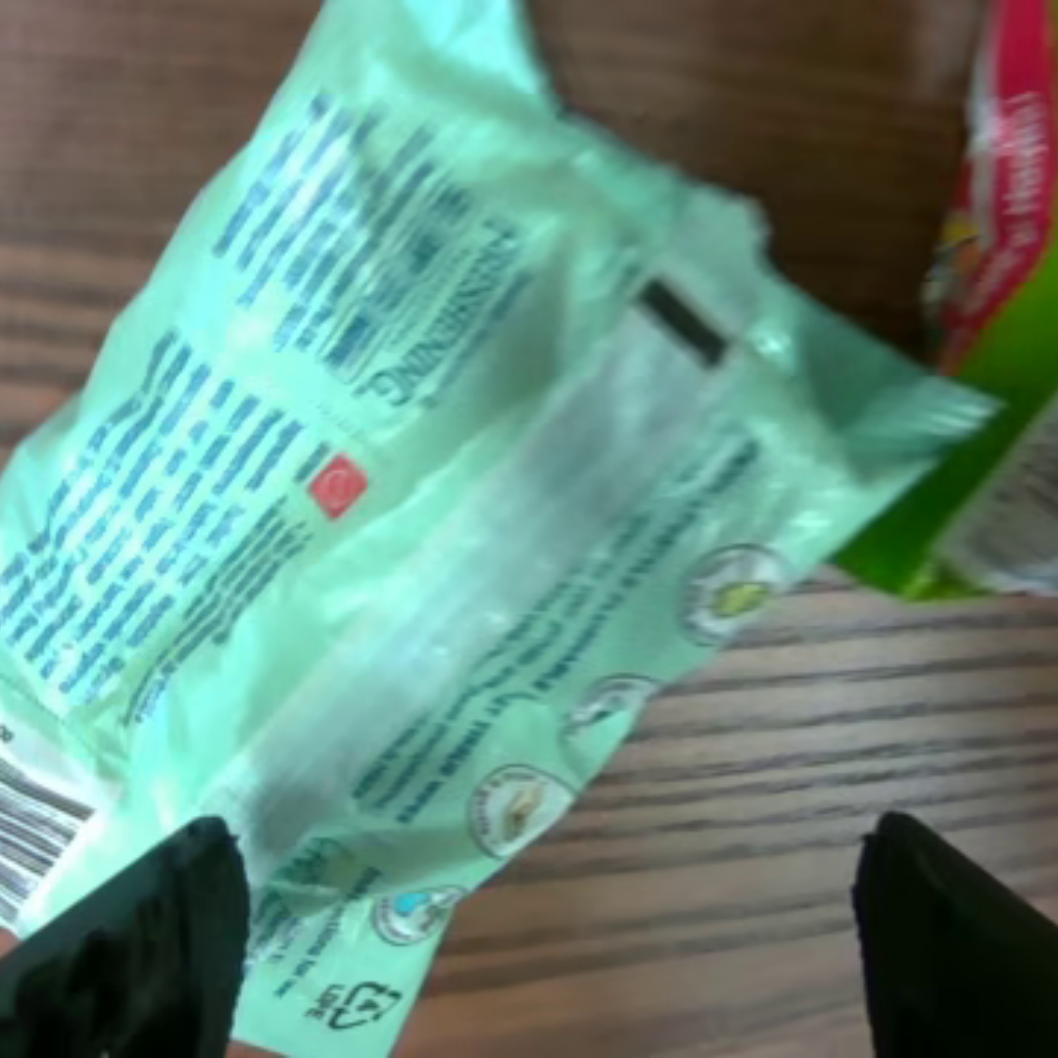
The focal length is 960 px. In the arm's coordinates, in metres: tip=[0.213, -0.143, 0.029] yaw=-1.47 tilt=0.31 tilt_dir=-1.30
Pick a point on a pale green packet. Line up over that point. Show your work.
Pale green packet: at (474, 430)
Going straight down, the gripper lands at: (509, 776)
Error right in the picture: about -0.001 m
Error up in the picture: about 0.039 m
Picture right, in the arm's axes = (cos(yaw), sin(yaw)) = (cos(-1.47), sin(-1.47)) = (0.101, -0.995)
Picture up, in the arm's axes = (-sin(yaw), cos(yaw)) = (0.995, 0.101)
Move = error right * picture right + error up * picture up = -0.001 * (0.101, -0.995) + 0.039 * (0.995, 0.101) = (0.039, 0.005) m
Goal = tip + move = (0.213, -0.143) + (0.039, 0.005) = (0.252, -0.138) m
Distance to move = sqrt(0.039^2 + 0.005^2) = 0.039 m
Lined up before moving (within 0.02 m)? 0.039 >= 0.02, so no
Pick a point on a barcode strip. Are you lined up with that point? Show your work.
Barcode strip: at (4, 824)
Going straight down, the gripper lands at: (509, 776)
Error right in the picture: about -0.058 m
Error up in the picture: about -0.010 m
Picture right, in the arm's axes = (cos(yaw), sin(yaw)) = (cos(-1.47), sin(-1.47)) = (0.101, -0.995)
Picture up, in the arm's axes = (-sin(yaw), cos(yaw)) = (0.995, 0.101)
Move = error right * picture right + error up * picture up = -0.058 * (0.101, -0.995) + (-0.010) * (0.995, 0.101) = (-0.016, 0.057) m
Goal = tip + move = (0.213, -0.143) + (-0.016, 0.057) = (0.197, -0.086) m
Distance to move = sqrt((-0.016)^2 + 0.057^2) = 0.059 m
Lined up (within 0.02 m)? 0.059 >= 0.02, so no
